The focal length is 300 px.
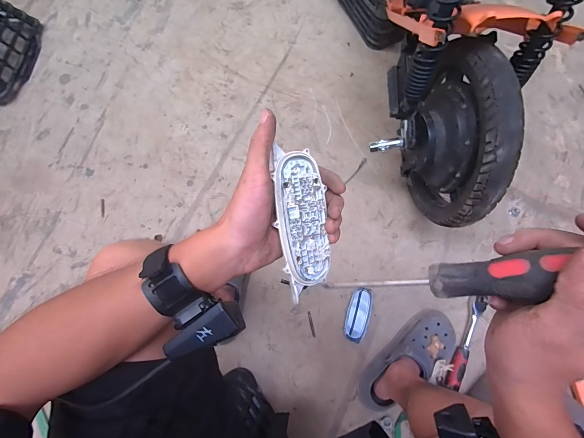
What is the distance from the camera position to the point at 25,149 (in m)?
0.83

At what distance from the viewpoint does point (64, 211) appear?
78.8 centimetres

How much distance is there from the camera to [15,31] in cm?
86.1

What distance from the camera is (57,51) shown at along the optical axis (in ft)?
3.03

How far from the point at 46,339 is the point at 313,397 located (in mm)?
613

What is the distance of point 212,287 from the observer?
0.899 ft

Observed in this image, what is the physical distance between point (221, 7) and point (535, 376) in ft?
3.93

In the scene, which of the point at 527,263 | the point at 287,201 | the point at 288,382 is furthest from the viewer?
the point at 288,382

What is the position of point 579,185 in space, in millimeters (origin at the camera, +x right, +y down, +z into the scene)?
(827, -95, 864)

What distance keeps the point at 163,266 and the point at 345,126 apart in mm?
765

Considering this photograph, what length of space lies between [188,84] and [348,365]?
903mm

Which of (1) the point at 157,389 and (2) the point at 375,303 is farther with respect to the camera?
(2) the point at 375,303

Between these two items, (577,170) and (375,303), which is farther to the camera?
(577,170)

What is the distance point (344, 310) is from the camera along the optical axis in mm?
746

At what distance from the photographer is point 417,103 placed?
61.6 centimetres

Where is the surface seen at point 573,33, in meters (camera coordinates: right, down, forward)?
(0.459, -0.303, 0.489)

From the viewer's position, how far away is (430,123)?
0.61 meters

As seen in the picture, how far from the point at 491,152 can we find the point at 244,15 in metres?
0.89

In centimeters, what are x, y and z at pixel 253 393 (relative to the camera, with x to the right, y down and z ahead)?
(-7.8, 35.3, 60.8)

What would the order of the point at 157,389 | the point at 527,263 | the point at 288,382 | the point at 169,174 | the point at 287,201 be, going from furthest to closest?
the point at 169,174 → the point at 288,382 → the point at 157,389 → the point at 287,201 → the point at 527,263

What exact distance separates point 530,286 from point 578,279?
2.6 centimetres

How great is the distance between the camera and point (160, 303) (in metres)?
0.25
